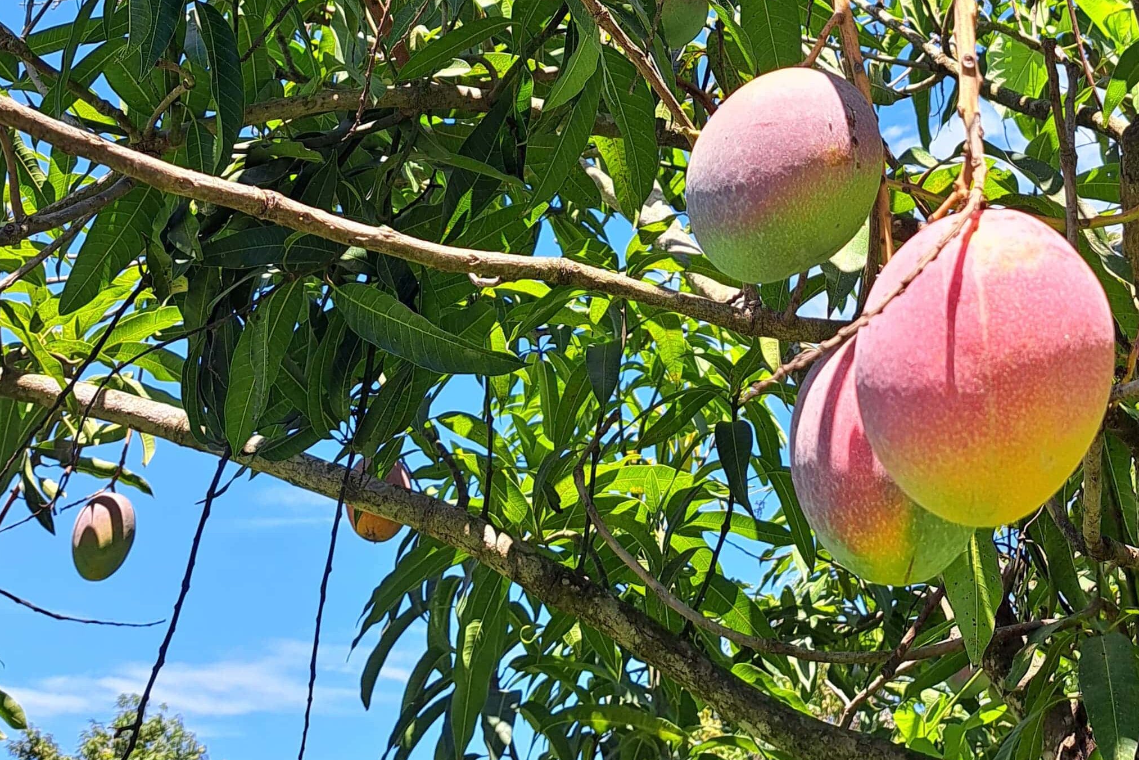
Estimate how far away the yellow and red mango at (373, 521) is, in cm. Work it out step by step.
Edge pixels: (351, 527), (410, 474)
True size ≈ 15.2 cm
Size in pixels = sqrt((410 - 351)^2 + (527 - 474)^2) = 79 px
Focal length ≈ 1490 px
Depth = focal length * true size / size in pixels = 1490 * 15.2 / 79 = 286.7 cm
